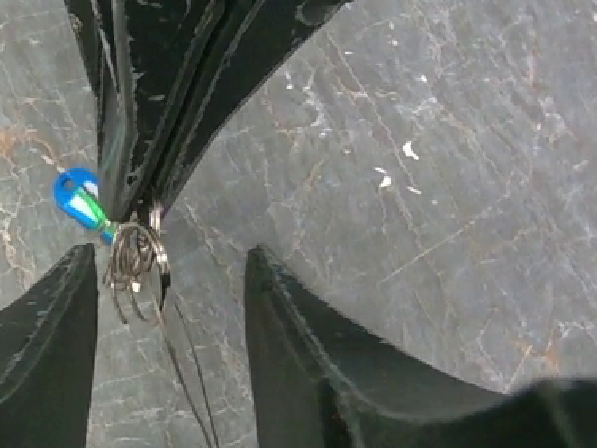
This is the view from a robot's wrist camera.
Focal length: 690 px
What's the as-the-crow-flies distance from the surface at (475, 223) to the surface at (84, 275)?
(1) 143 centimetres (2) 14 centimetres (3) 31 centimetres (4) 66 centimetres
3
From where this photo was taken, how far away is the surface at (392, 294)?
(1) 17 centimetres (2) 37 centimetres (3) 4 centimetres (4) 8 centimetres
2
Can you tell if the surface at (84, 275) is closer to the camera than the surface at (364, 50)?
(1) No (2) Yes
2
